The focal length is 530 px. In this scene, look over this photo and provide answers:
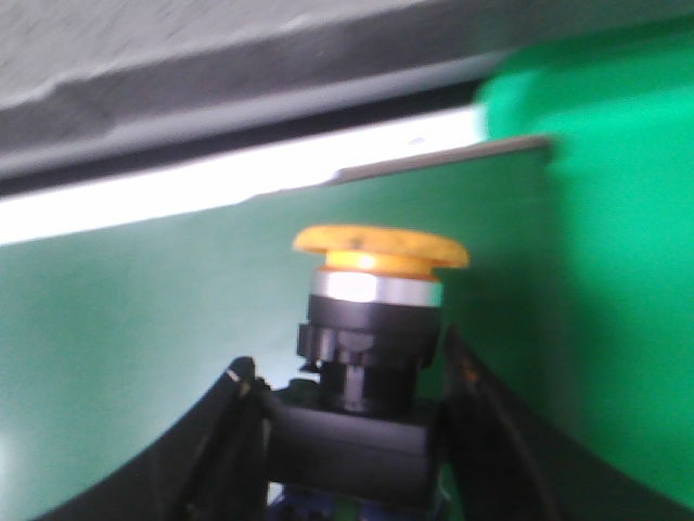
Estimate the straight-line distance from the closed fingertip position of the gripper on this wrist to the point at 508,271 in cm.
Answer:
8.2

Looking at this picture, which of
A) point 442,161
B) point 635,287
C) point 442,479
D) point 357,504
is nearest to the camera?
point 442,479

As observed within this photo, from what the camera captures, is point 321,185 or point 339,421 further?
point 321,185

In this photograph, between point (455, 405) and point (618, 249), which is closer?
point (455, 405)

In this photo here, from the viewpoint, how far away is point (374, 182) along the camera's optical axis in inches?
7.50

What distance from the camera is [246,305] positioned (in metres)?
0.189

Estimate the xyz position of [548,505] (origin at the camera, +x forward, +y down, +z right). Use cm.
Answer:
(6.3, 3.0, 2.4)

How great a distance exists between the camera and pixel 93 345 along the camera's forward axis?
0.648ft

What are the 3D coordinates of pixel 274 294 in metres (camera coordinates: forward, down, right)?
(0.188, 0.016, -0.024)

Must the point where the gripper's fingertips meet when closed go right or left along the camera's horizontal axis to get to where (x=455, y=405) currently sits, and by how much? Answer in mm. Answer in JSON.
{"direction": "right", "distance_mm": 18}

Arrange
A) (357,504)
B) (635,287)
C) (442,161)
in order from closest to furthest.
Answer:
(357,504), (442,161), (635,287)

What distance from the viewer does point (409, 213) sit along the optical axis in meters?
0.186

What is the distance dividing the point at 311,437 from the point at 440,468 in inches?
1.06

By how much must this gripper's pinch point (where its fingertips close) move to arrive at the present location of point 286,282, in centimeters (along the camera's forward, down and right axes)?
(7.2, -2.0, -2.3)

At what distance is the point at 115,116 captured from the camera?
8.91 inches

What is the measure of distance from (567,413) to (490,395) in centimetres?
9.3

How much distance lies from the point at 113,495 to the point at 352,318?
0.047 metres

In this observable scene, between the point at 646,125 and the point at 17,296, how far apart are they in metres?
0.274

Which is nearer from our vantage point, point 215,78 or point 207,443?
point 207,443

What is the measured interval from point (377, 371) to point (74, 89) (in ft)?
0.575

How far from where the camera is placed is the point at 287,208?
19.4 cm

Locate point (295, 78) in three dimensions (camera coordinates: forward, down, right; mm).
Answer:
(211, -67, -19)

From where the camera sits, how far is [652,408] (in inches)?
8.23

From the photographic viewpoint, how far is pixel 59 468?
0.191 metres

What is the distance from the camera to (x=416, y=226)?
184 millimetres

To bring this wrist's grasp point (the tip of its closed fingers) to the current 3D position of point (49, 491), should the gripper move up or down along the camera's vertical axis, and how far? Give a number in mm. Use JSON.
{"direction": "down", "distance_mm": 54}
